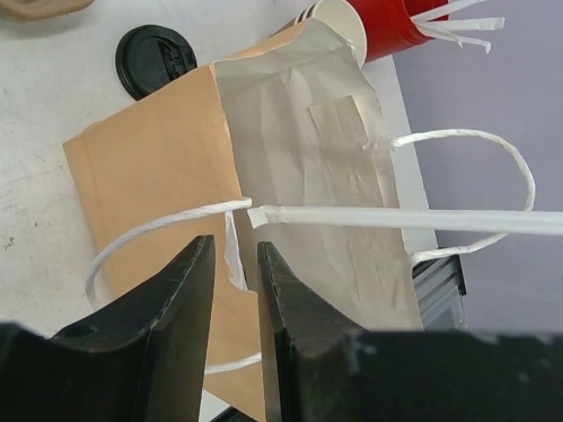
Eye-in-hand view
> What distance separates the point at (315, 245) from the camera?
35.3 cm
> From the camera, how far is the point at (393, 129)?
73.6 cm
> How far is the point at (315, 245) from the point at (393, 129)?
44.4 cm
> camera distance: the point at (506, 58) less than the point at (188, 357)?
no
